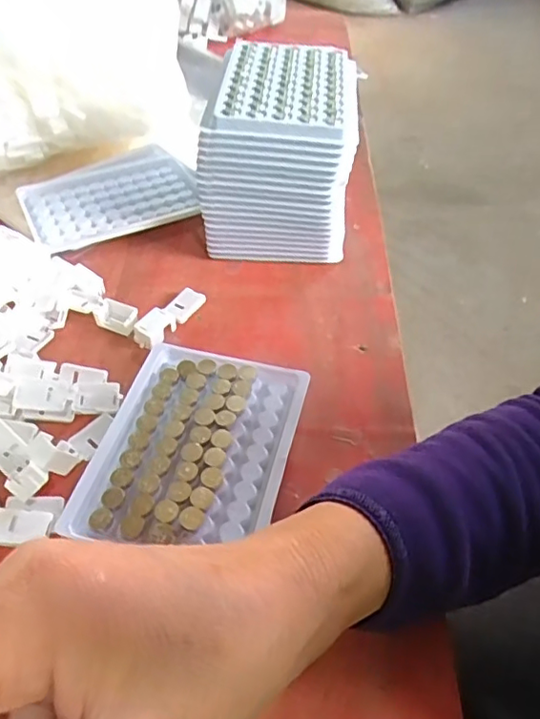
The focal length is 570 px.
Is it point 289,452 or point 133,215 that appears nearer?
point 289,452

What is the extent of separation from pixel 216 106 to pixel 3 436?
231 mm

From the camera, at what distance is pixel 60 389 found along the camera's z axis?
0.32 metres

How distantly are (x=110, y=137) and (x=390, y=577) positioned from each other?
0.45 meters

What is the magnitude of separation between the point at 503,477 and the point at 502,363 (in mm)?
929

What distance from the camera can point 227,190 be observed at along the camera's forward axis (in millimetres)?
377

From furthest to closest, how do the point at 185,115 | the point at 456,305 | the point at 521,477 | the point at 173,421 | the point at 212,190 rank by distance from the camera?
the point at 456,305
the point at 185,115
the point at 212,190
the point at 173,421
the point at 521,477

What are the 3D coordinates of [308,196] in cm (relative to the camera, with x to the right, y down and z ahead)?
(2.5, -10.5, 36.8)

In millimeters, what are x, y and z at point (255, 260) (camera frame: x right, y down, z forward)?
(-11, -72, 419)

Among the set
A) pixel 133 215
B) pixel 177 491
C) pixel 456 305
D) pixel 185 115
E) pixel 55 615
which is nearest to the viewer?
pixel 55 615

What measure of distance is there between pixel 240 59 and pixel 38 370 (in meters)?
0.26

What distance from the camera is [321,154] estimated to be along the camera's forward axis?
13.71 inches

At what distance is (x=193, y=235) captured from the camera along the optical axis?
1.432 ft

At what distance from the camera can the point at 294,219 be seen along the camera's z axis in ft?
1.26

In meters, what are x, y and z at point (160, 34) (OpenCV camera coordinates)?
(-0.121, -0.361, 0.634)

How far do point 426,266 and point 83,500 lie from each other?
3.669ft

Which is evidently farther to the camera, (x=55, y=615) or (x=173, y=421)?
(x=173, y=421)

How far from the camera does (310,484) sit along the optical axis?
29.9 centimetres

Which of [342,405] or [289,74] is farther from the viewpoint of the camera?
[289,74]

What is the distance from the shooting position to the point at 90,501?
280 mm

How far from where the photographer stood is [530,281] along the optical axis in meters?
1.25

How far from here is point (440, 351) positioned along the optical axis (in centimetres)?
110.3

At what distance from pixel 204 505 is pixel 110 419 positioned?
79 millimetres
